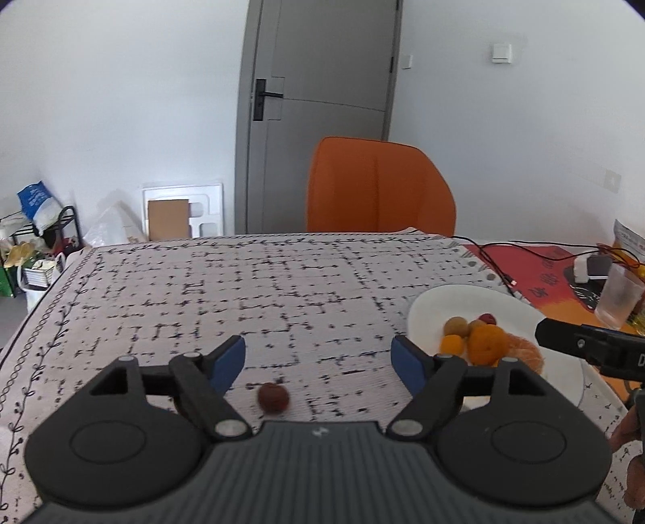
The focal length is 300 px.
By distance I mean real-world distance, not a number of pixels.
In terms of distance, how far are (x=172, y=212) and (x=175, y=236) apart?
0.14m

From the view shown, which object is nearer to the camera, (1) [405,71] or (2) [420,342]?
(2) [420,342]

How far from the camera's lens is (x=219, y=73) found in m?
1.27

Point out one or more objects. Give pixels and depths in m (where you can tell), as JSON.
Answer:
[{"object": "small dark red fruit", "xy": [273, 397], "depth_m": 0.203}, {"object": "plate", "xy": [444, 298], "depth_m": 0.318}, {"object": "orange chair", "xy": [379, 190], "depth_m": 0.824}, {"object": "clear cup", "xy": [619, 296]}]

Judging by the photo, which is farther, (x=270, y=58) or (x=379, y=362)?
(x=270, y=58)

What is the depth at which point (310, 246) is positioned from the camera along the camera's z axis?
47.5 cm

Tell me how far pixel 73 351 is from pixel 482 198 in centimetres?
128.0

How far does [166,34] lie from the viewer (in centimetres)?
106.0

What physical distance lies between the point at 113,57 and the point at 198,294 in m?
1.67

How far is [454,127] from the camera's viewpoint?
113.8 centimetres

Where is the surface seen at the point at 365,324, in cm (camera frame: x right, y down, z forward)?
(4.8, 5.9, 31.4)

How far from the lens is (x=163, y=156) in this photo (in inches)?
55.03

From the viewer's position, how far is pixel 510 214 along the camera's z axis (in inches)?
36.39

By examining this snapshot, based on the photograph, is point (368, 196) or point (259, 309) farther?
point (368, 196)

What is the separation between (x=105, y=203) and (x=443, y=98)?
1.90 meters

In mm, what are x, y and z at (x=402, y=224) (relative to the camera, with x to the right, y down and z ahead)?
(243, -132, 851)

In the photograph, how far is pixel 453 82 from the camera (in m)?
1.07

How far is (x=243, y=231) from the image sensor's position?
5.672 feet
